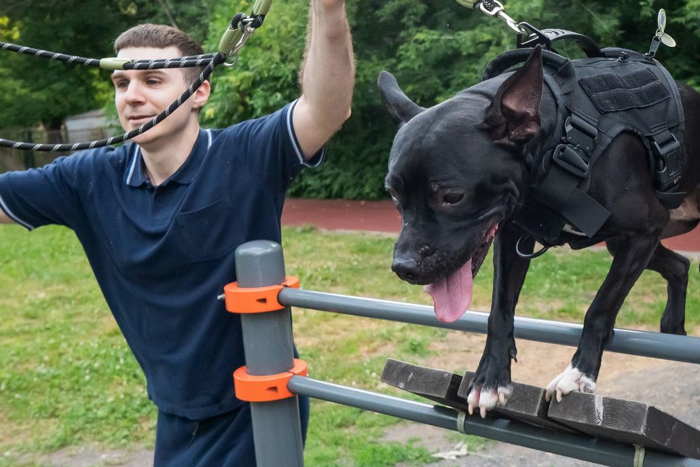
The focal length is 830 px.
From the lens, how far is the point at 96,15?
63.4 feet

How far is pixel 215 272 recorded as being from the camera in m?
2.30

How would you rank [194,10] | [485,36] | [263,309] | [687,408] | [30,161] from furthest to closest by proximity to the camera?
[30,161], [194,10], [485,36], [687,408], [263,309]

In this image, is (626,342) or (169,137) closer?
(626,342)

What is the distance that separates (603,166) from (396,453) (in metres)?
3.28

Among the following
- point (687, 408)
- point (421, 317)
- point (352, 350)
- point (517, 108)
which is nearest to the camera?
point (517, 108)

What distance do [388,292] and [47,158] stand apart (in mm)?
16754

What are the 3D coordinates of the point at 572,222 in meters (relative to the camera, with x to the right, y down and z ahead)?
(0.38, -0.02, 1.41)

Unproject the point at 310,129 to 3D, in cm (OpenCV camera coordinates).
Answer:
(-11, -28, 225)

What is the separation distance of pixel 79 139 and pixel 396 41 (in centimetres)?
1488

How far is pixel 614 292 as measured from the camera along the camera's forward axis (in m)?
1.43

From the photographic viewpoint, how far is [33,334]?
268 inches

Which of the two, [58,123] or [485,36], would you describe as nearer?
[485,36]

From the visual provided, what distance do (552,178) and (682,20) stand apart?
733 centimetres

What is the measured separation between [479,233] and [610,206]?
0.24m

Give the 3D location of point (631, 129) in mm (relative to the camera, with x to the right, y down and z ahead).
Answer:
(506, -186, 1473)

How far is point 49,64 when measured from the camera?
19.3 metres

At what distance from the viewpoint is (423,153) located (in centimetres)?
142

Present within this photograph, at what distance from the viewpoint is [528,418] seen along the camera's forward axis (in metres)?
1.54

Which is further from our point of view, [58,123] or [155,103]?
[58,123]

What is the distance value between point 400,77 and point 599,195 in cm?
950

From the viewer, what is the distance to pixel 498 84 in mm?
1556

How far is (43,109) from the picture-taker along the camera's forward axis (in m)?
19.1
